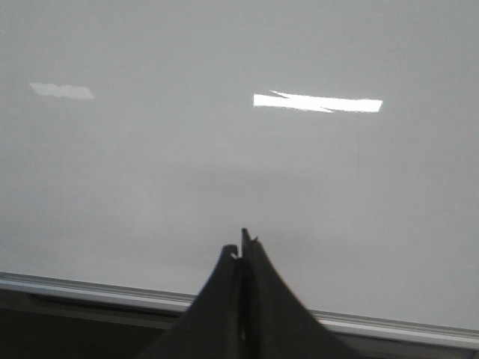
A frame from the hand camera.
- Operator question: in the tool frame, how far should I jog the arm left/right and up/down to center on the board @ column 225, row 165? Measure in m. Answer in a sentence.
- It's 0.016 m left and 0.048 m down in the gripper's frame.
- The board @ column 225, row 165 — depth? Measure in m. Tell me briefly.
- Around 0.351 m.
